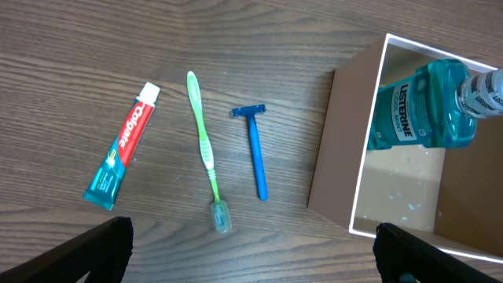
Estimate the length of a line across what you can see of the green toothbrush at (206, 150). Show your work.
True size: about 18.8 cm
Edges: (190, 71), (224, 232)
Apparent size = sqrt((224 - 190)^2 + (232 - 71)^2) = 165 px
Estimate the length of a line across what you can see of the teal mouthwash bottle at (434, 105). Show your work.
True size: about 7.2 cm
Edges: (433, 61), (436, 146)
Apparent size = sqrt((436 - 433)^2 + (146 - 61)^2) = 85 px
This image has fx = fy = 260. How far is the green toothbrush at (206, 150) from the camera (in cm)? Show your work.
Distance from the camera = focal length * true size / apparent size = 260 * 18.8 / 165 = 29.6 cm
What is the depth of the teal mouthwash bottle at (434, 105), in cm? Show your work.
Distance from the camera = focal length * true size / apparent size = 260 * 7.2 / 85 = 22.0 cm
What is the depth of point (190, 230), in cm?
29.5
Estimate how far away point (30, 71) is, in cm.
27.9
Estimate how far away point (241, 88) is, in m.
0.314
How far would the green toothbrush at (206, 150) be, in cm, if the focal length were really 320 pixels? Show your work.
Distance from the camera = focal length * true size / apparent size = 320 * 18.8 / 165 = 36.5 cm
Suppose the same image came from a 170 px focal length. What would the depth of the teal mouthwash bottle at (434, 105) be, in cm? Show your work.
Distance from the camera = focal length * true size / apparent size = 170 * 7.2 / 85 = 14.4 cm
